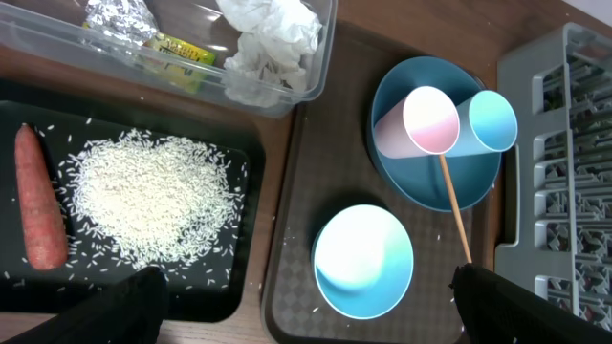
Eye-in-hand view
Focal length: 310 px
Question: I wonder which is closer to the gripper fingertips, the cup located at (406, 132) or the dark blue plate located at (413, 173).
Answer: The cup

Question: Fingertips to the brown serving tray located at (335, 181): how far?
Answer: About 29.3 centimetres

Question: Is the black tray located at (36, 106) to the gripper's left or to its right?
Answer: Left

Question: how far in front of the tool tip is the black tray located at (36, 106), along the approach
Answer: About 22.3 centimetres

